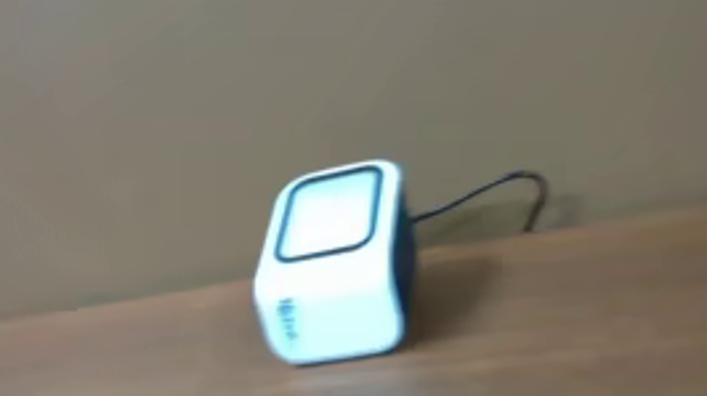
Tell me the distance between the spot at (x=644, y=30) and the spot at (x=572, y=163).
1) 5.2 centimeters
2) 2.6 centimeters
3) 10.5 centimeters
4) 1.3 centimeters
3) 10.5 centimeters
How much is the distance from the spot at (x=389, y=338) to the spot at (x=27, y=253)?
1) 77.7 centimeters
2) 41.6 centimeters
2) 41.6 centimeters
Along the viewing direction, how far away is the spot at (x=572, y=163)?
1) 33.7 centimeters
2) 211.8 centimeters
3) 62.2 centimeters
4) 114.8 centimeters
3) 62.2 centimeters
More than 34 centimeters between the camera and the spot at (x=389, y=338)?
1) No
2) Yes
2) Yes
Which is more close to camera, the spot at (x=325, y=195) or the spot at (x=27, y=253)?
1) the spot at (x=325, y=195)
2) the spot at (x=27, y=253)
1) the spot at (x=325, y=195)
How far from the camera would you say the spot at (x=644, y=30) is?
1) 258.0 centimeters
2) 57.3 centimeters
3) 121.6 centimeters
2) 57.3 centimeters
